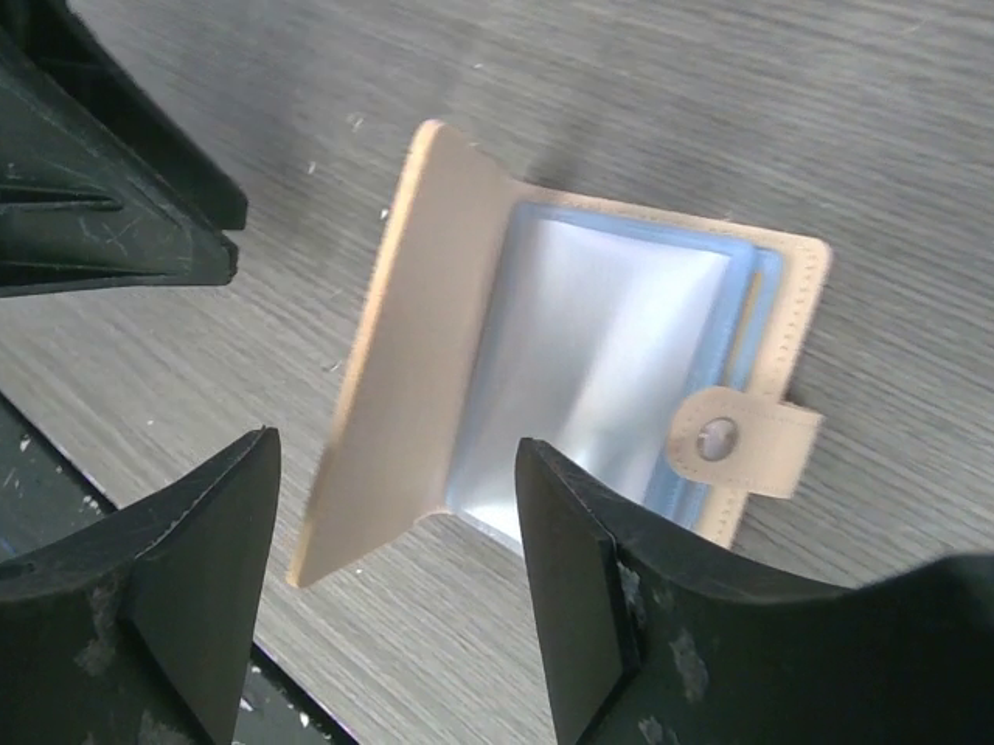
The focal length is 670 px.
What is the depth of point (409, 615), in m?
0.23
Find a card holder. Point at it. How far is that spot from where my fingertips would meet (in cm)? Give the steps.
Where the fingertips would meet: pixel (390, 451), depth ≈ 14.9 cm
Card holder: pixel (403, 435), depth ≈ 18.2 cm
Forward = object depth - fingertip depth = 18.2 - 14.9 = 3.3 cm
Right of the fingertips ≈ 0.3 cm
Down from the fingertips ≈ -0.1 cm
Straight-line distance = √(forward² + right² + down²) = √(3.3² + 0.3² + (-0.1)²) = 3.3 cm
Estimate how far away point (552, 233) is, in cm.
19.6
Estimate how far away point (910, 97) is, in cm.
15.4
